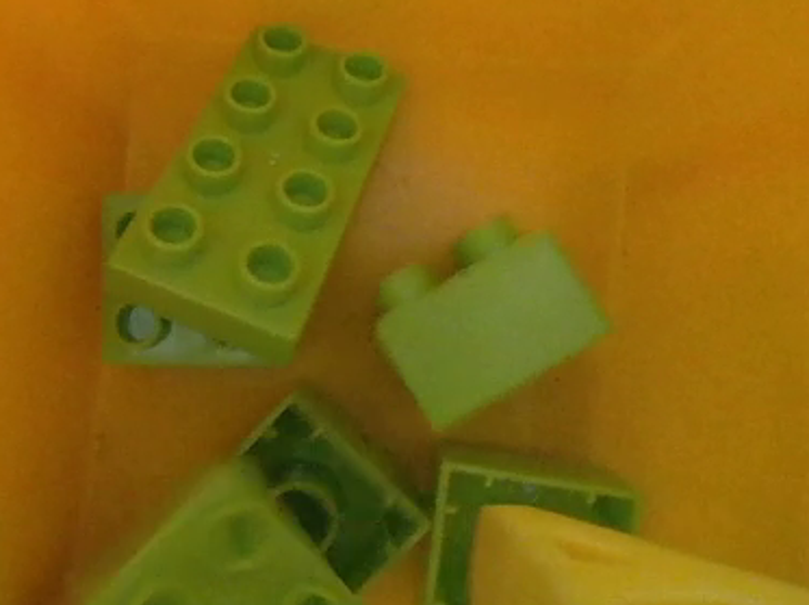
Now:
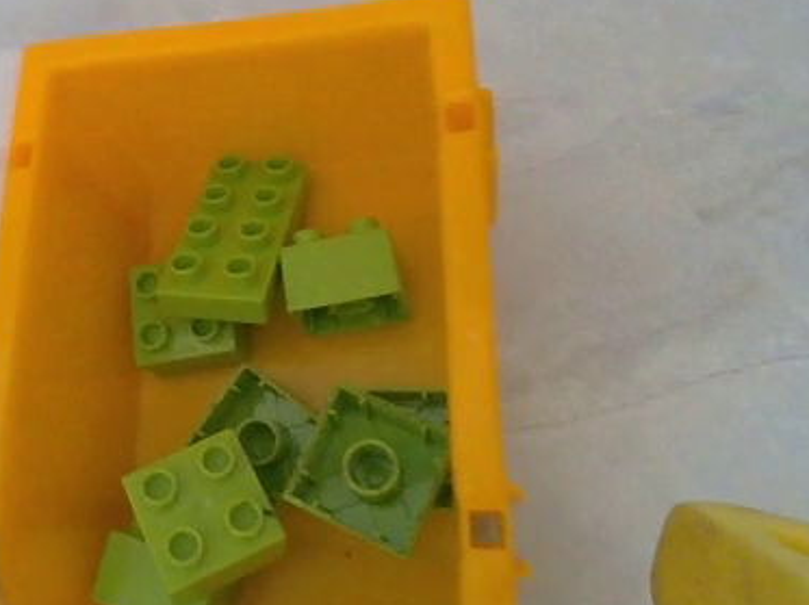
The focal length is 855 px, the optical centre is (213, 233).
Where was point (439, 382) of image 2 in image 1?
[573, 438]
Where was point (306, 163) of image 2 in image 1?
[411, 52]
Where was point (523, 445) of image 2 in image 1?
hidden
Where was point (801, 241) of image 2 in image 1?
out of view
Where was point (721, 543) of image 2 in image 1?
on the gripper
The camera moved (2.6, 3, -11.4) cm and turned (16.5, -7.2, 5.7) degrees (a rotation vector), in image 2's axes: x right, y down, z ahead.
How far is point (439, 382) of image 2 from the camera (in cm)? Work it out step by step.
In image 1: (573, 438)
Lens distortion: small
Corrected for the turn = (573, 438) rotated by (-16.5, 7.2, -5.7) degrees = (799, 700)
Shift in x = 799 - 439 = 360 px
Pixels from centre = 799 - 213 = 586 px
Depth = (focal length × move right - pixels from centre × move ahead) / shift = (855 × 2.6 - 586 × (-11.4)) / 360 = (2223 - (-6680.4)) / 360 = 8903.4 / 360 = 24.7 cm
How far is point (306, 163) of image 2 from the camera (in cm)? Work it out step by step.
In image 1: (411, 52)
Lens distortion: small
Corrected for the turn = (411, 52) rotated by (-16.5, 7.2, -5.7) degrees = (516, 274)
Shift in x = 516 - 306 = 210 px
Pixels from centre = 516 - 213 = 303 px
Depth = (focal length × move right - pixels from centre × move ahead) / shift = (855 × 2.6 - 303 × (-11.4)) / 210 = (2223 - (-3454.2)) / 210 = 5677.2 / 210 = 27.0 cm
